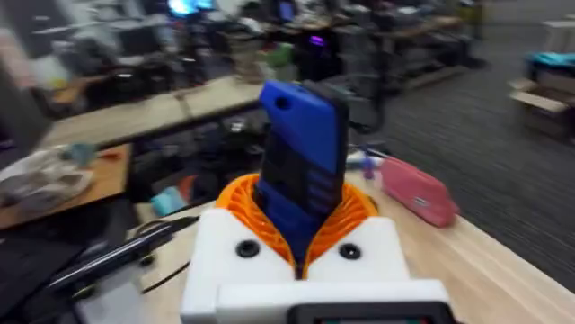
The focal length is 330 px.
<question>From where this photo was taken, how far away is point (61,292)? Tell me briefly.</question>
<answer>Roughly 31 centimeters.</answer>
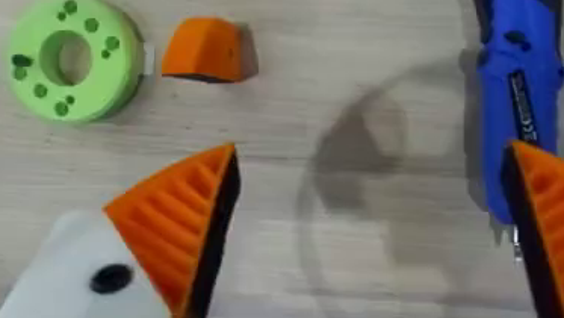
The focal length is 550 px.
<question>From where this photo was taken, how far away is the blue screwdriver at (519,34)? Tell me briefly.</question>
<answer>Roughly 32 centimeters.</answer>
